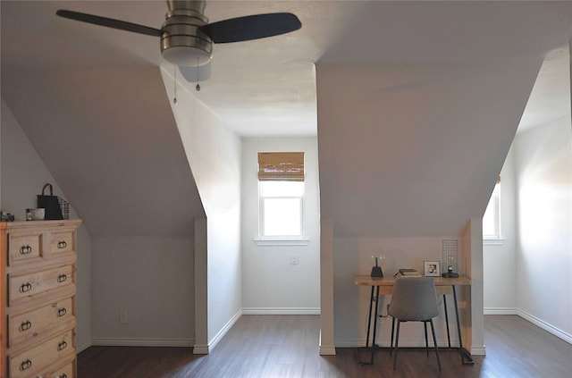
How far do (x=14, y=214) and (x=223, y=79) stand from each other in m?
2.03

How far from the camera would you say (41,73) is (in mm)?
3387

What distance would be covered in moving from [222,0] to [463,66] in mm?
1949

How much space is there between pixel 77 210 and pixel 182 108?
1.63 meters

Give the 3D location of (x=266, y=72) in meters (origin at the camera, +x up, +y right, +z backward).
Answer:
(0.88, -0.15, -3.44)

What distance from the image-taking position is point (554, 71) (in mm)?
3469

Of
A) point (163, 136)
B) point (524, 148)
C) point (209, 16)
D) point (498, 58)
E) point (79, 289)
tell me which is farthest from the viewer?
point (524, 148)

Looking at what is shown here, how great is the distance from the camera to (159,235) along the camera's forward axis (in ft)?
15.8

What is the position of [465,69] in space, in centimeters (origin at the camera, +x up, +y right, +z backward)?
(88, 132, -336)

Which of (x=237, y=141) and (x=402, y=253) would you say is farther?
(x=237, y=141)

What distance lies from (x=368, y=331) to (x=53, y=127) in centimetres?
350

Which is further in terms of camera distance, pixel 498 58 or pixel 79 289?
pixel 79 289

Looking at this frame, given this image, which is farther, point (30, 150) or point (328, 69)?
point (30, 150)

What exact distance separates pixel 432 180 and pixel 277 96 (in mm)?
1638

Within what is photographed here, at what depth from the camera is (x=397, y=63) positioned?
3.25 meters

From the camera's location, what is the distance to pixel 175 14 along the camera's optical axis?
1812 millimetres

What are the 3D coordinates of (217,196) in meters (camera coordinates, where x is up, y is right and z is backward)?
(-0.08, -0.76, -5.04)

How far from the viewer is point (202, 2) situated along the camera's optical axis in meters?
1.91

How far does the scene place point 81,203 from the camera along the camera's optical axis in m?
4.46

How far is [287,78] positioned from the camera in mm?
3605

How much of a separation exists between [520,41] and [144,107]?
2.72 meters

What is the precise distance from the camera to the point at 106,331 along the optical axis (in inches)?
189

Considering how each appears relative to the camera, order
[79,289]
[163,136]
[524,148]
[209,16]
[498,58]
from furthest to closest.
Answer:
[524,148]
[79,289]
[163,136]
[498,58]
[209,16]
